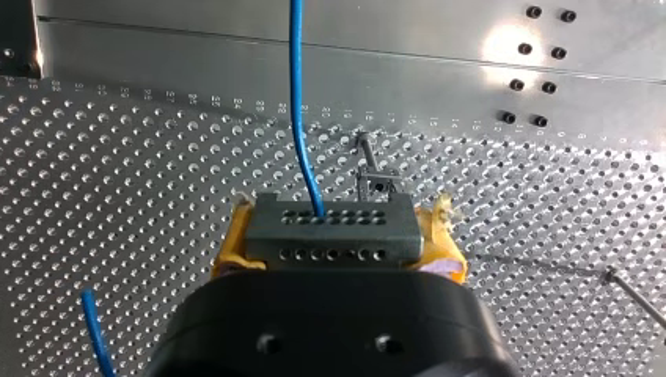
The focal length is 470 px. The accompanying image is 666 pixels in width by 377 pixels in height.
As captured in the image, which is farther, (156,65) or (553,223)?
(553,223)

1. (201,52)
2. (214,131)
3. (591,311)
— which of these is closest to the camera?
(201,52)

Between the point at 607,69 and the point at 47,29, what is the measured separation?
487 millimetres

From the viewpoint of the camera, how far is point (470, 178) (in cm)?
45.6

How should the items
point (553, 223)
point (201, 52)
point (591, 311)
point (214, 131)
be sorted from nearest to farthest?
1. point (201, 52)
2. point (214, 131)
3. point (553, 223)
4. point (591, 311)

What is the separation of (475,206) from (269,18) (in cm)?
26.2

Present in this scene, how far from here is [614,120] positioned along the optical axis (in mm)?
437

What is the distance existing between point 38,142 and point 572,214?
0.52 metres

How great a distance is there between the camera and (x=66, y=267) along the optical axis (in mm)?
486

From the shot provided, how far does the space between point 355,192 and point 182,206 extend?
6.71 inches

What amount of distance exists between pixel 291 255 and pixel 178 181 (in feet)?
1.20

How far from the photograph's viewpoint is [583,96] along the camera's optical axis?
42.8 centimetres

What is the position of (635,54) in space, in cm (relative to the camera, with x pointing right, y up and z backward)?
(26.8, 12.4, -41.5)

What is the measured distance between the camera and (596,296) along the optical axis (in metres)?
0.51

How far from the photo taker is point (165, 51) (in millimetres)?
408

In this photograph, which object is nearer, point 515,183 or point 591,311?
point 515,183

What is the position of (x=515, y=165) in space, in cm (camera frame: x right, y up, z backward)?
(17.7, 2.8, -45.2)

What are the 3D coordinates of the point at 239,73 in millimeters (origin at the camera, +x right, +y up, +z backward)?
(-81, 107, -416)

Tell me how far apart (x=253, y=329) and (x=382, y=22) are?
0.37 m

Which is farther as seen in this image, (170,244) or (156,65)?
(170,244)

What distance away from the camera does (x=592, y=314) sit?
1.700 feet

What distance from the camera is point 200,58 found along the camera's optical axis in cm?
41.1

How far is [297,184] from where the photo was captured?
0.46 meters
